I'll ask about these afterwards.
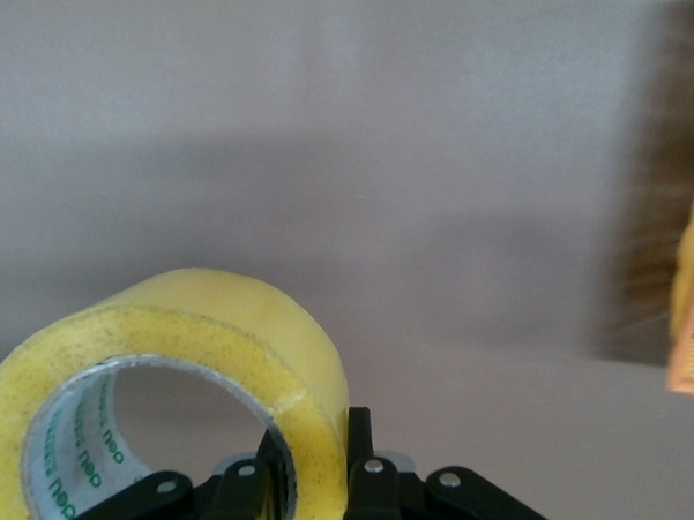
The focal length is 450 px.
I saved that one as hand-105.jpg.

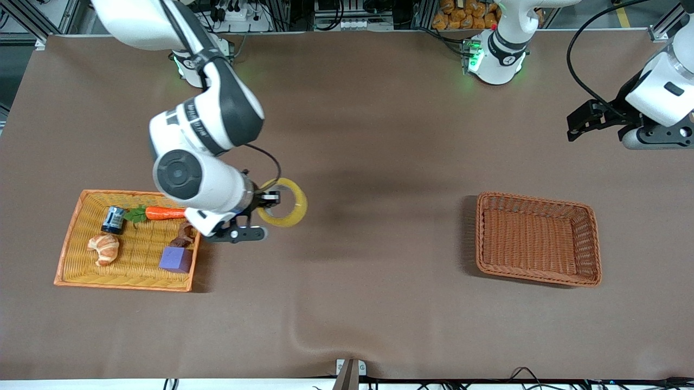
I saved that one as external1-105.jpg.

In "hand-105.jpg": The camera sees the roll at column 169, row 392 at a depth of 44.5 centimeters.
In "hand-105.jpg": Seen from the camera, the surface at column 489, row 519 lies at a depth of 9.3 centimeters.
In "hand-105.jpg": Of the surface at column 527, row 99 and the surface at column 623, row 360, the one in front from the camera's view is the surface at column 527, row 99.
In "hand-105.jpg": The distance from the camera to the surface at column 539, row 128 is 34.7 centimeters.
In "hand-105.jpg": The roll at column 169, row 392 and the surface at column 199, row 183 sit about 21.4 centimeters from each other.
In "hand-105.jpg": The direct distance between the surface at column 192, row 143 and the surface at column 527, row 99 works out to 27.0 centimeters.
